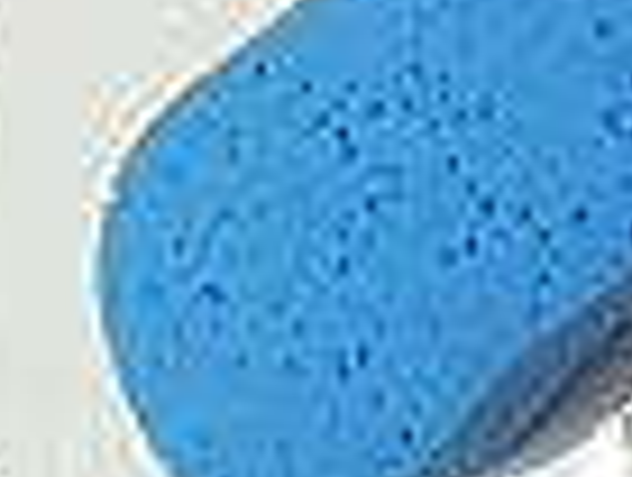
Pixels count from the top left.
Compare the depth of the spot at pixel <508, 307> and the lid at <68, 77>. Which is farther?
lid at <68, 77>
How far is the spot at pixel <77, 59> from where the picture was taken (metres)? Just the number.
0.368
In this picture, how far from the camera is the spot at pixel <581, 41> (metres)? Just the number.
0.148
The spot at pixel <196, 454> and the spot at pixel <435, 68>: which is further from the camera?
spot at pixel <196, 454>
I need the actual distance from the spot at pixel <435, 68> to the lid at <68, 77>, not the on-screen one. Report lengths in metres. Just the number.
0.258
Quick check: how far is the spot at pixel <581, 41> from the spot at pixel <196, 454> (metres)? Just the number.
0.122
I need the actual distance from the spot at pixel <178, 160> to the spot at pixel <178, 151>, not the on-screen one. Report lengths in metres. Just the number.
0.002
